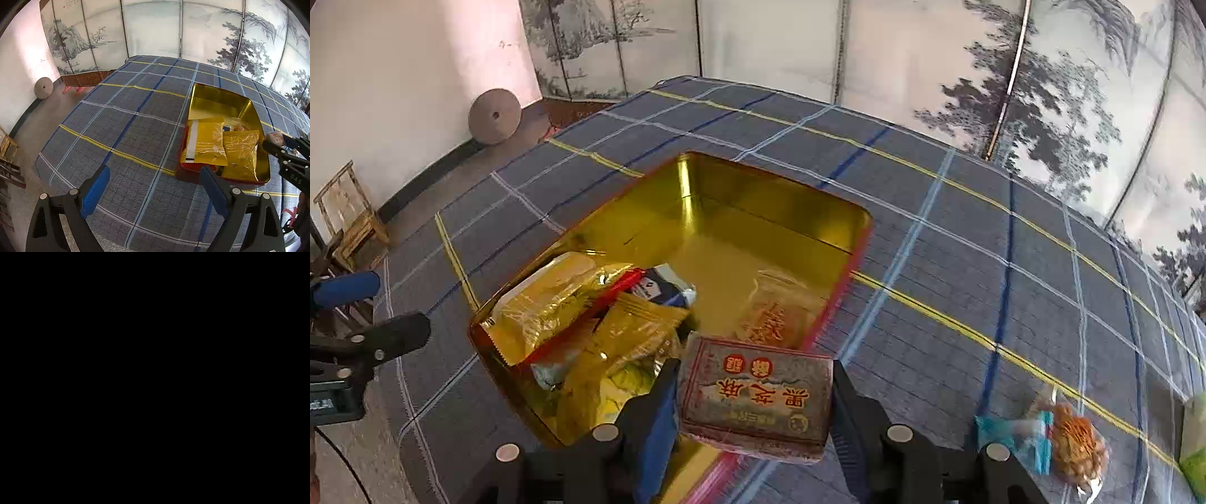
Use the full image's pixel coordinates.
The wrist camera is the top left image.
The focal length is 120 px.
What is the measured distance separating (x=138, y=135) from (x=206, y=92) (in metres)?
0.208

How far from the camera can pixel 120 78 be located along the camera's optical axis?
16.49 inches

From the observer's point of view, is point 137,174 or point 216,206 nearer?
point 216,206

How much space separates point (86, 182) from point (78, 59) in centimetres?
169.6

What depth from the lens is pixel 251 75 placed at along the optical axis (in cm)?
75.0

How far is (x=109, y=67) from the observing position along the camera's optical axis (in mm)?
1197

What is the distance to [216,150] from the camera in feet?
0.494

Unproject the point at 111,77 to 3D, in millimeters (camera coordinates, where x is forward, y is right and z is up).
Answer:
(431, -172, 192)

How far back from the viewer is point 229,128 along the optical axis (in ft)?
0.696

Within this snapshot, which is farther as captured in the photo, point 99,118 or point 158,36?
point 158,36

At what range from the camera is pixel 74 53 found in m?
1.093

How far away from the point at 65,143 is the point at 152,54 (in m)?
1.036

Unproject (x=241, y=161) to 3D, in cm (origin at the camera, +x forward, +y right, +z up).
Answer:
(14.2, 13.0, -5.1)

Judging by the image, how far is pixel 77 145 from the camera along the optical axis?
233mm

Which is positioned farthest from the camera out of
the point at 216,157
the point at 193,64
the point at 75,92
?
the point at 75,92

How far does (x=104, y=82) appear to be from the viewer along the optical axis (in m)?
0.412

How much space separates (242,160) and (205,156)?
65 mm
